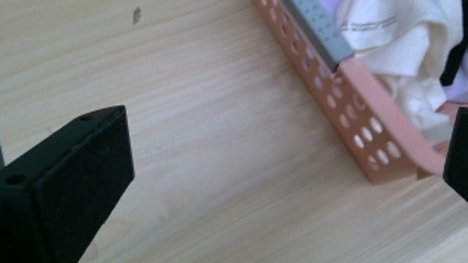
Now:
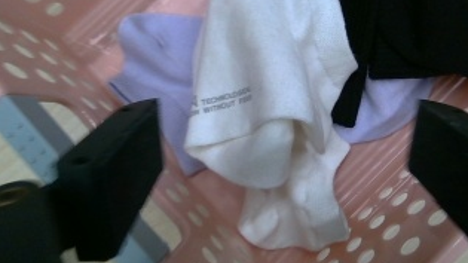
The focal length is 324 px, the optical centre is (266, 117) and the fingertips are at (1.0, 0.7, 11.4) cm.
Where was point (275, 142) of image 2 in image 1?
[418, 41]
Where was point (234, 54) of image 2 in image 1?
out of view
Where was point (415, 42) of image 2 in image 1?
out of view
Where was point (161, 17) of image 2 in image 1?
out of view
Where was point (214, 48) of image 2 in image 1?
out of view
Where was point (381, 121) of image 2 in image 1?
out of view
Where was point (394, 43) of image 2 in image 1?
out of view
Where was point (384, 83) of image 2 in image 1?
out of view
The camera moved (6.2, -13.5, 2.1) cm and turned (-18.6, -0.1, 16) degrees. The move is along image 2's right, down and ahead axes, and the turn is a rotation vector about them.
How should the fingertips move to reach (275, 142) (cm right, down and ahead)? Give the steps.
Match in image 1: (418, 41)
Lens distortion: small
With the camera's turn undone = (418, 41) rotated by (18.6, 0.1, -16) degrees = (397, -132)
Disparity in y = -132 - 142 = -274 px
Pixels from centre = -132 - 117 = -249 px
Depth = (focal length * move down - pixels from centre * move ahead) / disparity = (324 * (-13.5) - (-249) * 2.1) / (-274) = (-4374 - (-522.9)) / (-274) = -3851.1 / (-274) = 14.1 cm
Right of the camera = (x - centre x) * depth / focal length = (275 - 266) * 14.1 / 324 = 0.4 cm
Down from the camera = (y - centre y) * depth / focal length = (142 - 117) * 14.1 / 324 = 1.1 cm
Offset = (right, down, depth) - fingertips = (0.4, 1.1, 14.1) - (1.0, 0.7, 11.4) = (-0.6, 0.4, 2.7) cm
Would closing now pinch that exact spot? no
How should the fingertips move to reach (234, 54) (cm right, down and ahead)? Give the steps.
Match in image 1: out of view, so can't triangulate
Depth: about 16.7 cm
Right of the camera = (x - centre x) * depth / focal length = (234 - 266) * 16.7 / 324 = -1.6 cm
Down from the camera = (y - centre y) * depth / focal length = (54 - 117) * 16.7 / 324 = -3.2 cm
Offset = (right, down, depth) - fingertips = (-1.6, -3.2, 16.7) - (1.0, 0.7, 11.4) = (-2.6, -3.9, 5.3) cm
Would closing now pinch that exact spot? no
